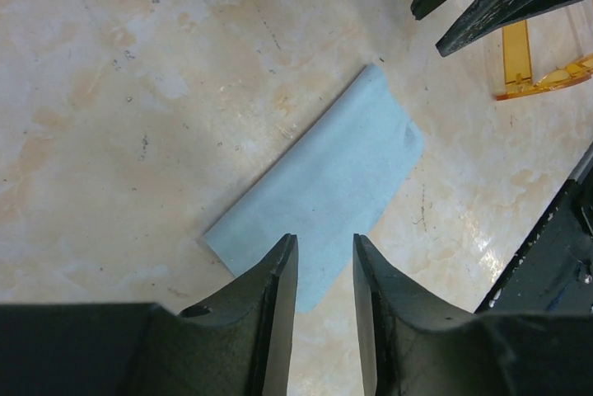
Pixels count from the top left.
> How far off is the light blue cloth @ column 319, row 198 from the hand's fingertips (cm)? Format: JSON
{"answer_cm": 5.7}
